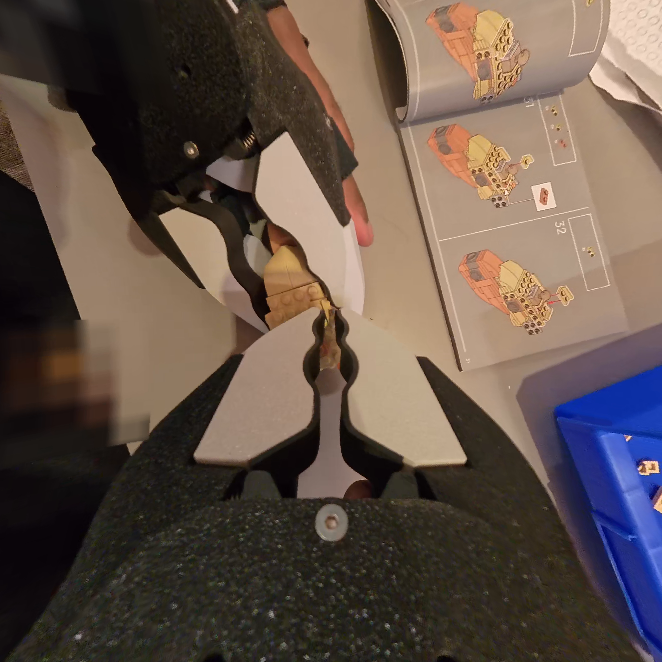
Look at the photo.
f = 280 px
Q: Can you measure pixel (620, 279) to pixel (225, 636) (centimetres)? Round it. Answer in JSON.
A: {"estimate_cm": 29}
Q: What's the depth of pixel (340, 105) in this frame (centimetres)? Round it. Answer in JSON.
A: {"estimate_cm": 21}
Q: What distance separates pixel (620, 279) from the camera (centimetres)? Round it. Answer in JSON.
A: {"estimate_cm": 20}
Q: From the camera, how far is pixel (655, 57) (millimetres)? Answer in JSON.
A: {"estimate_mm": 192}
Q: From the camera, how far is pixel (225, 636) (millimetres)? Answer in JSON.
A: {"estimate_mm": 38}
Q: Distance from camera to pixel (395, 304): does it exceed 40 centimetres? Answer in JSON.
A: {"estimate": false}
